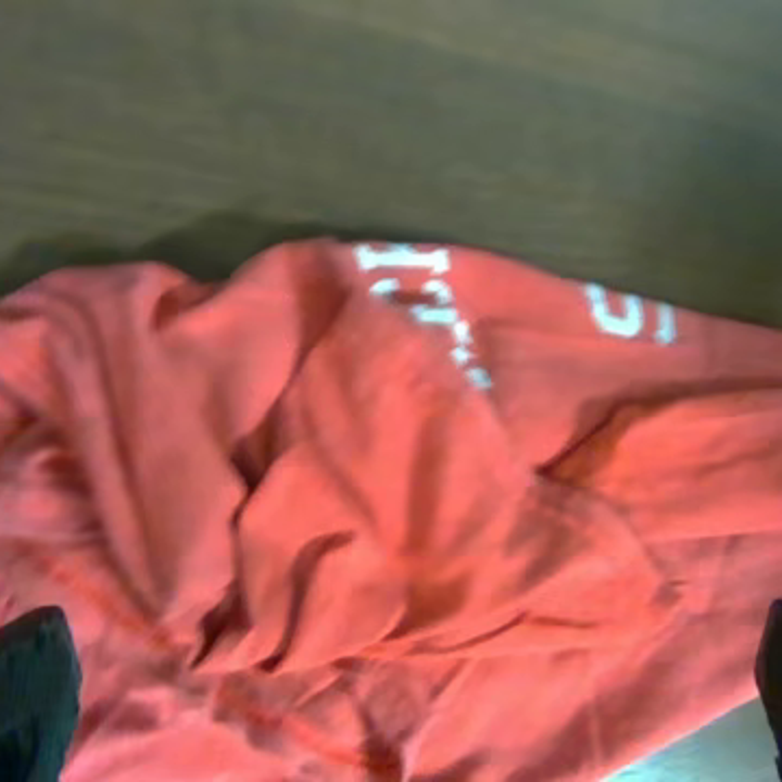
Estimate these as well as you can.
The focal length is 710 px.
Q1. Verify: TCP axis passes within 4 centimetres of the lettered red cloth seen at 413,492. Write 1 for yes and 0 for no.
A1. 0

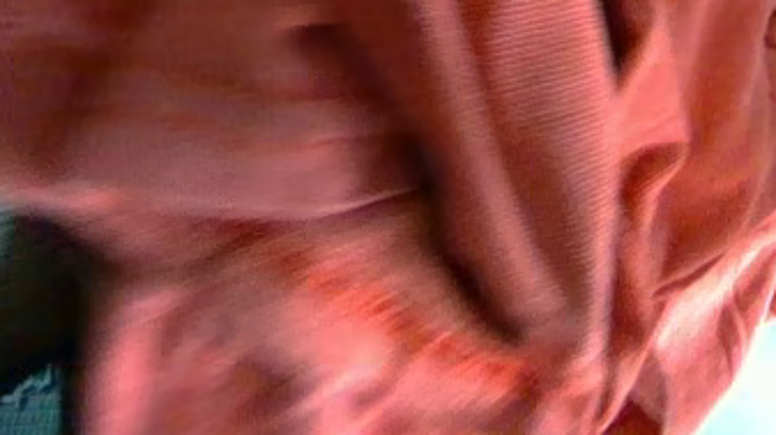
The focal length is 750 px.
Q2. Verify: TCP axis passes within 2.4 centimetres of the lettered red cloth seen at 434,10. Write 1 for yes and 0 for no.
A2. 0

